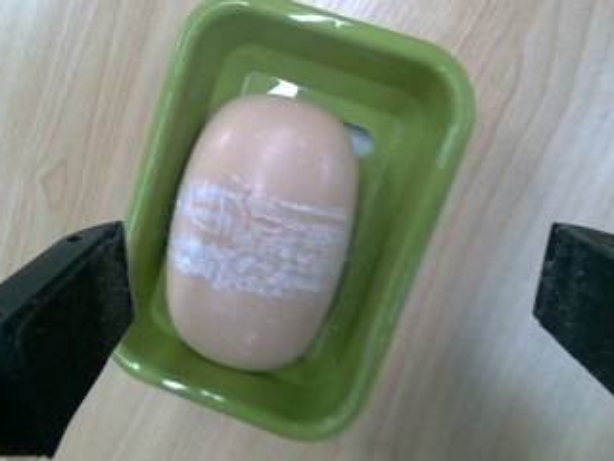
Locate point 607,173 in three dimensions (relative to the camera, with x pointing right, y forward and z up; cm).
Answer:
(10.5, 15.0, 2.0)

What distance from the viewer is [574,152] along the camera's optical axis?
0.149 meters

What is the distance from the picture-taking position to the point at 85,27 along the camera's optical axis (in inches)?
6.16

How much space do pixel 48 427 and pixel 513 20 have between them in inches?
6.80

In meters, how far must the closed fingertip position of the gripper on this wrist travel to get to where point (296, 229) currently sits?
0.013

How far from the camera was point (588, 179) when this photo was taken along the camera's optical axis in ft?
0.493

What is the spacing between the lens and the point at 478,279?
0.157 meters

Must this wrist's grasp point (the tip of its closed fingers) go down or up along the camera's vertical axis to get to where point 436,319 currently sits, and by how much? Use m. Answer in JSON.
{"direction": "down", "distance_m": 0.032}

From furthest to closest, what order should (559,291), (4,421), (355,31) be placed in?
(355,31)
(559,291)
(4,421)

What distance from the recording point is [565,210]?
0.499 feet

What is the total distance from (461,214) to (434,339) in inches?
1.91

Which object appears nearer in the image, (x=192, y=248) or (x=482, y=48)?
(x=192, y=248)

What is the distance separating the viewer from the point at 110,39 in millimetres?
156

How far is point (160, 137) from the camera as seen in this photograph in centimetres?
12.2

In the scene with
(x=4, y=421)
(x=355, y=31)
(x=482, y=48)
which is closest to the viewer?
(x=4, y=421)

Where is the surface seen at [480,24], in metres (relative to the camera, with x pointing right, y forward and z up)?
(0.060, 0.147, 0.072)

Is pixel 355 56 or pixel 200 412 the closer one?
pixel 355 56

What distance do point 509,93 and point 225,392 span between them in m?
0.141

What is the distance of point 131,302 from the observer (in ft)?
0.298

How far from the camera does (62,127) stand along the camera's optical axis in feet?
0.531

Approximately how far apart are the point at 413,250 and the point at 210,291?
62 millimetres

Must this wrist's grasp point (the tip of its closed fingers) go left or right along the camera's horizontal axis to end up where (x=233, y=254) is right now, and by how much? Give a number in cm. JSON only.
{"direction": "left", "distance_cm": 2.7}

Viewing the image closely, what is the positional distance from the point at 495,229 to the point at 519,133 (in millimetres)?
35

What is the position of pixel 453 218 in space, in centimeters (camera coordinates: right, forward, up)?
(5.4, 15.5, 0.5)

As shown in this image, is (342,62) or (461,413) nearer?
(342,62)

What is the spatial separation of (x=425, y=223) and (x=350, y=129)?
44 mm

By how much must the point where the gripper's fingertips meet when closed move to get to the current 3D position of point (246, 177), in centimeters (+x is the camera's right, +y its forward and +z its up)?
(-2.3, 0.7, 1.7)
